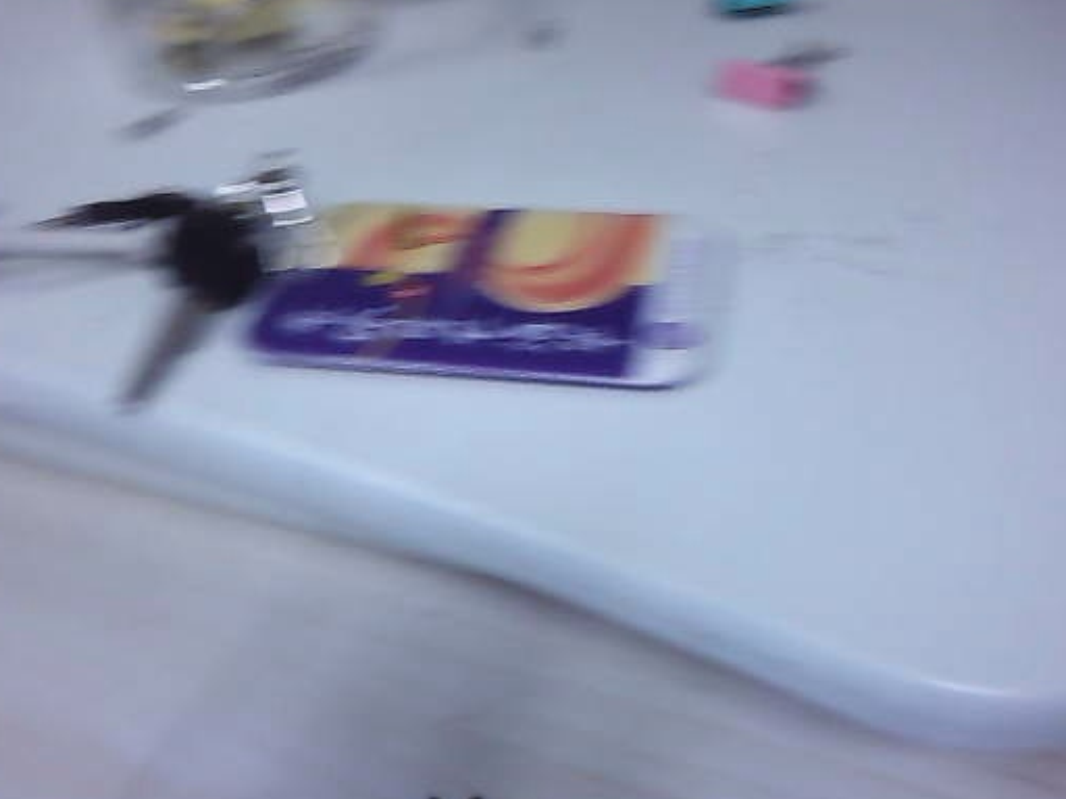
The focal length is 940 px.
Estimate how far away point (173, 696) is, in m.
0.232
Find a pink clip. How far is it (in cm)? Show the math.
Location: (760, 84)
Opposite edges: (718, 78), (809, 91)
Span in the image = sqrt((809 - 718)^2 + (91 - 78)^2) = 92 px
Real span ≈ 3.0 cm
Depth = focal length * real span / span in the image = 940 * 3.0 / 92 = 30.7 cm
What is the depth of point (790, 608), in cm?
16.8
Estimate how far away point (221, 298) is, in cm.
23.9
